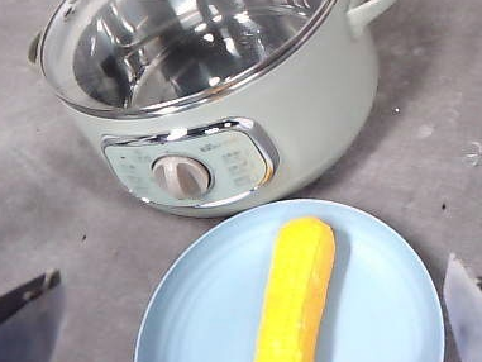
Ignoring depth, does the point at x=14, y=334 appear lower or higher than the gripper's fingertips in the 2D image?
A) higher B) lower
B)
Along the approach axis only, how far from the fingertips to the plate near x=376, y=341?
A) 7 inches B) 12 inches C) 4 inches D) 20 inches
A)
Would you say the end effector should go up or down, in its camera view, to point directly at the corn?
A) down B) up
A)
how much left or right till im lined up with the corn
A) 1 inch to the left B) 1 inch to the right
B)
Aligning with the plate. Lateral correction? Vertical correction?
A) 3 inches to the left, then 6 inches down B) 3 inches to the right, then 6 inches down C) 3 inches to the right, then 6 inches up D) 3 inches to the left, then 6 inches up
B)
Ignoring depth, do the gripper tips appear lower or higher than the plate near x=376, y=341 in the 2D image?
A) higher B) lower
A)
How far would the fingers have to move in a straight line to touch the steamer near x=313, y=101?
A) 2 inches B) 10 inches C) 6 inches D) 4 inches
B)
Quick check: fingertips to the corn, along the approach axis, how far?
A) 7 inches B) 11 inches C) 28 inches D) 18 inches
A)
